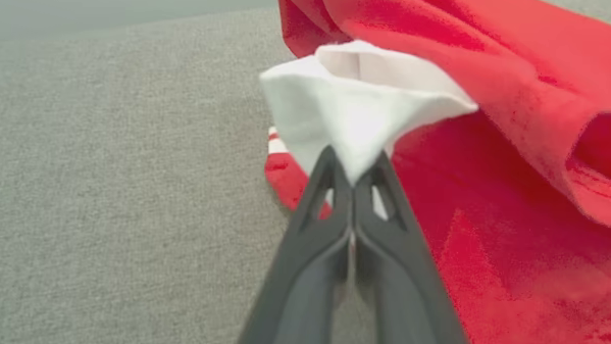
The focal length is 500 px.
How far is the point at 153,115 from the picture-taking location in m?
0.289

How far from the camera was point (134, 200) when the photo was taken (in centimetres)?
24.7

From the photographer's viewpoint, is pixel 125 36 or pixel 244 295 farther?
pixel 125 36

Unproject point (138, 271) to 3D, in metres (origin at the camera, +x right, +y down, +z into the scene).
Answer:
(-0.071, 0.042, 0.221)

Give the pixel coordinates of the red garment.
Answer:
(582, 187)

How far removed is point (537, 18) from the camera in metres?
0.193

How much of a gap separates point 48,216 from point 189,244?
0.238ft

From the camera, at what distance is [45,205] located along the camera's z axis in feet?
0.815

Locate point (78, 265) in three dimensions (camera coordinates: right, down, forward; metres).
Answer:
(-0.098, 0.040, 0.225)

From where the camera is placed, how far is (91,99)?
30.6 centimetres

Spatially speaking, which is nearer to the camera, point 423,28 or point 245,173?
point 423,28

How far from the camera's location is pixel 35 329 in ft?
0.680

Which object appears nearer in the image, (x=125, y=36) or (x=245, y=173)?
(x=245, y=173)

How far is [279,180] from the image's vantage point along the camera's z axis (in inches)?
9.07

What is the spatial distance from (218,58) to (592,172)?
10.03 inches

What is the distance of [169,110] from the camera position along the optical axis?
291 millimetres

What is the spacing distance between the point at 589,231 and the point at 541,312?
2.7 cm
